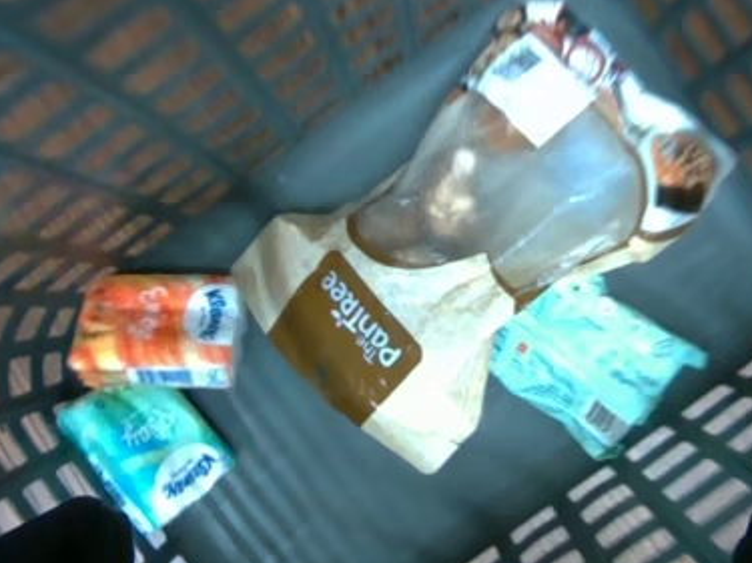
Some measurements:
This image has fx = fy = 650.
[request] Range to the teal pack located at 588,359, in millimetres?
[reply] Around 328 millimeters.
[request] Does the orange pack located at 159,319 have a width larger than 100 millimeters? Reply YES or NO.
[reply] NO
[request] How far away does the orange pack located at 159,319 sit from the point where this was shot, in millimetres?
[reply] Close to 319 millimeters.
